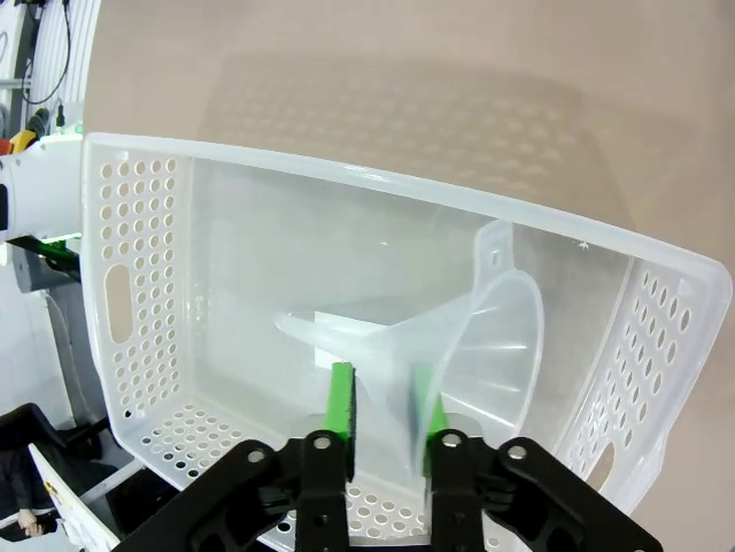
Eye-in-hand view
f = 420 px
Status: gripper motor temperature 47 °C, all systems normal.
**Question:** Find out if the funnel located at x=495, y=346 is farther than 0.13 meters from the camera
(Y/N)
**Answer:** Y

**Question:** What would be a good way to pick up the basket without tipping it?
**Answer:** By the handle holes at both ends

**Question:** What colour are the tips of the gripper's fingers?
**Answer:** The fingertips are bright green.

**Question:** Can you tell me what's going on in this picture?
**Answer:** A black gripper with two fingers is reaching into a translucent plastic basket that holds a clear funnel, with some equipment and a person partly visible off to the side.

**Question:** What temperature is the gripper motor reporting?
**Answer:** 47 °C

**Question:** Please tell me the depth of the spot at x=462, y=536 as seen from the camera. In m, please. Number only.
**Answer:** 0.072

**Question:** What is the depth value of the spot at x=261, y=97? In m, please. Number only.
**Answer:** 0.214

